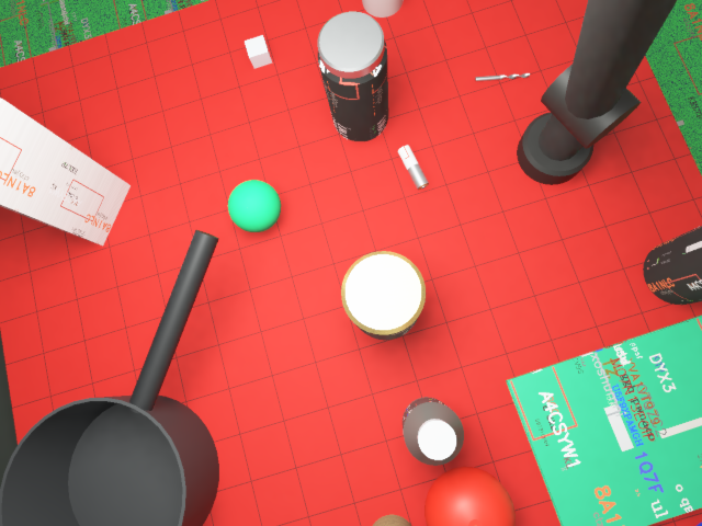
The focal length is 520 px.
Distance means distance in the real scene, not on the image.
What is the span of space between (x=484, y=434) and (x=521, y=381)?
6.5 centimetres

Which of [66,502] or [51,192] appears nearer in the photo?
[51,192]

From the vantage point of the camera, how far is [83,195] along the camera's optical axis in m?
0.535

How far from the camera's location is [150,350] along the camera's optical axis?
0.463 m

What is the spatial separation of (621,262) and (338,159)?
0.325 meters

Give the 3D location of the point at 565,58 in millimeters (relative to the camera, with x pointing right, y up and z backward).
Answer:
(246, 235, -593)

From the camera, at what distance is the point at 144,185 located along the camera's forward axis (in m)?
0.606

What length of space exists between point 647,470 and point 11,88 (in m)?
0.836

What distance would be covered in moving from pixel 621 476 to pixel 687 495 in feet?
0.199

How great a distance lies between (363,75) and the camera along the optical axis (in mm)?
459

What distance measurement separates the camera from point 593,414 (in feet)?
1.669

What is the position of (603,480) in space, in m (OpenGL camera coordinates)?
(0.243, -0.209, -0.497)

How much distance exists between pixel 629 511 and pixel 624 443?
0.062 meters

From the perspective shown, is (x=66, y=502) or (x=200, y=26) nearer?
(x=66, y=502)

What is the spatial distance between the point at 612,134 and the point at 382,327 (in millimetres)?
353

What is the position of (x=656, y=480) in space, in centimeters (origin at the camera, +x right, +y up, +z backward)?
(29.2, -20.8, -49.3)

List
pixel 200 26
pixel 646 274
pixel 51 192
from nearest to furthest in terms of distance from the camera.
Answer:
pixel 51 192, pixel 646 274, pixel 200 26

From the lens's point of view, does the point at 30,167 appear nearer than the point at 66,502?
Yes

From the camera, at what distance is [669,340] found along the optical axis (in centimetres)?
51.6

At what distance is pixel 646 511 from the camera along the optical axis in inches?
19.24

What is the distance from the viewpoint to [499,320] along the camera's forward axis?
1.782ft

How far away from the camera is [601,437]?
50.4cm

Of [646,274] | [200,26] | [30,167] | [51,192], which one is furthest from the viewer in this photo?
[200,26]
